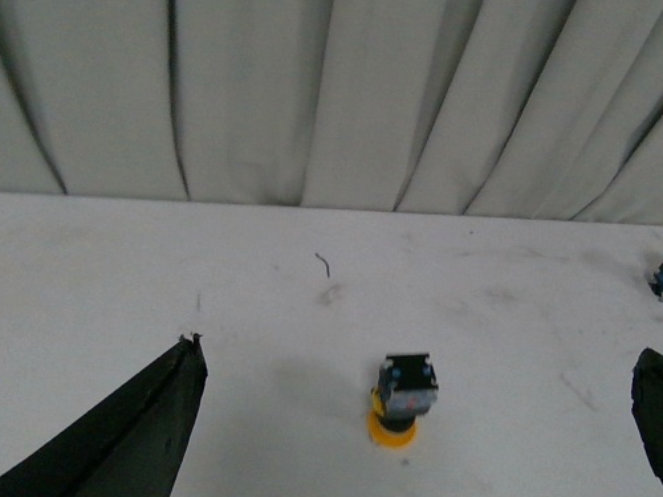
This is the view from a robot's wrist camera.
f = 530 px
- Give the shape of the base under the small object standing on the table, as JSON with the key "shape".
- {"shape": "round"}
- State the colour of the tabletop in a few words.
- white with grey smudges
- Determine whether the surface at (545,308) is positioned farther from the camera than the surface at (281,16). Answer yes or no.
- yes
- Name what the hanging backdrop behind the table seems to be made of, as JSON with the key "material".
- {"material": "fabric"}
- Compare the depth of the spot seen at (403,402) and the surface at (322,154); which is closer to the camera?
- the spot seen at (403,402)
- Any idea how far the spot seen at (403,402) is from the surface at (72,316)? Round it.
- 11 inches
